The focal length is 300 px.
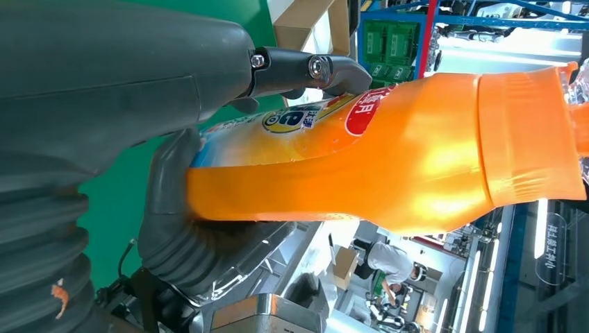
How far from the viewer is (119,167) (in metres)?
0.499
